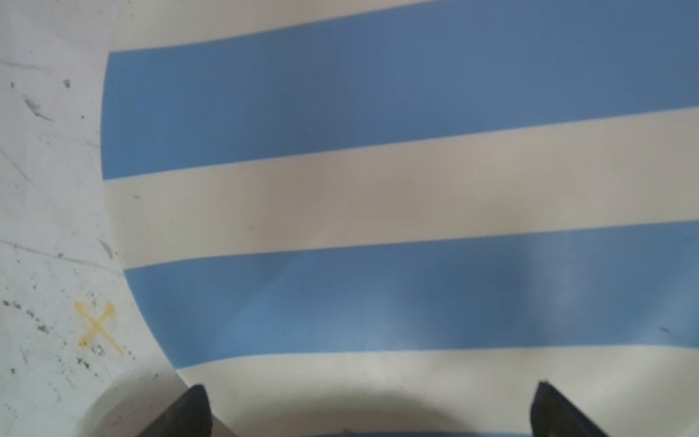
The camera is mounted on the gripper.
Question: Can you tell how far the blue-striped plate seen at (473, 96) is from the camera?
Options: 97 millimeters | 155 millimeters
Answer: 97 millimeters

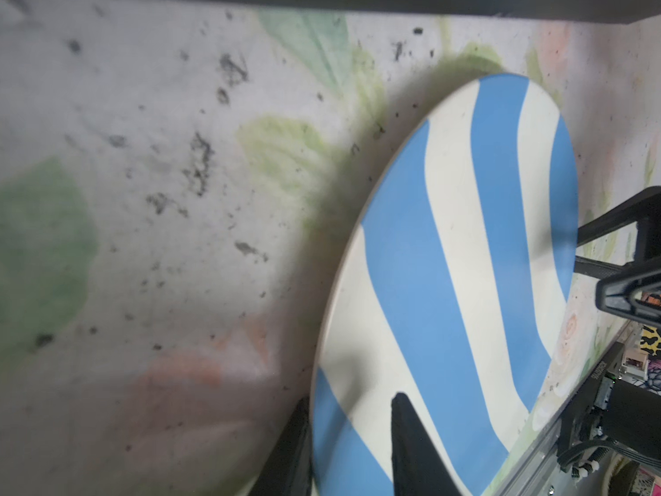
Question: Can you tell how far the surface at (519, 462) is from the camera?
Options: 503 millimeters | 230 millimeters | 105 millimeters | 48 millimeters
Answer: 230 millimeters

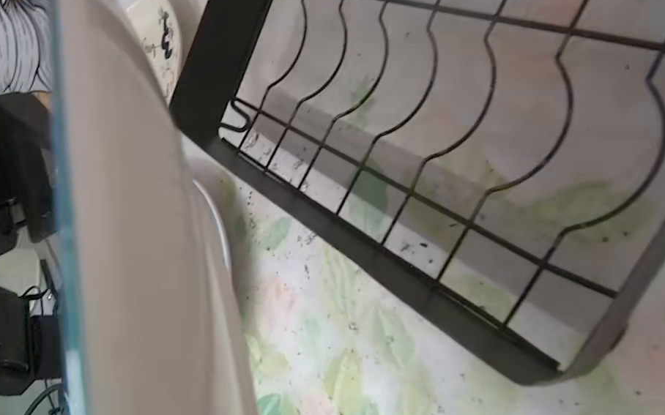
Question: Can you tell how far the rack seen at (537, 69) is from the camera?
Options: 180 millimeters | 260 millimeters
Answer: 260 millimeters

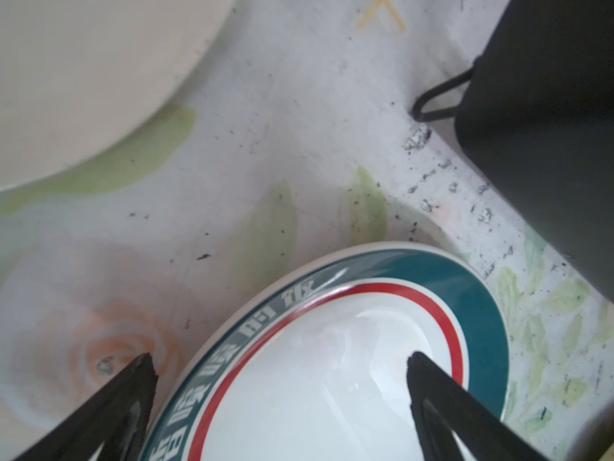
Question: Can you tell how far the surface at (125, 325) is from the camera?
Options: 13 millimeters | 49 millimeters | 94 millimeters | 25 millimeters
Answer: 94 millimeters

